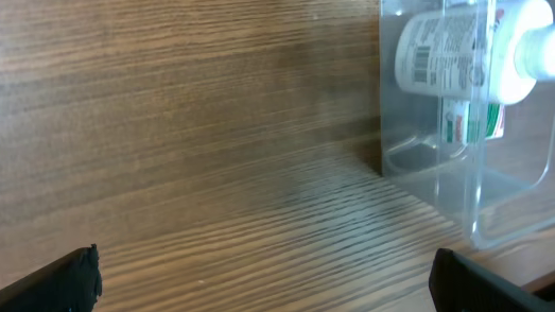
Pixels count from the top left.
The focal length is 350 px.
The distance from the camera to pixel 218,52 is 0.227 m.
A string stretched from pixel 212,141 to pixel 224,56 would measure 0.059 m.
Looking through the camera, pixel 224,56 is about 0.229 m away.
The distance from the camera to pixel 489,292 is 0.073 m.
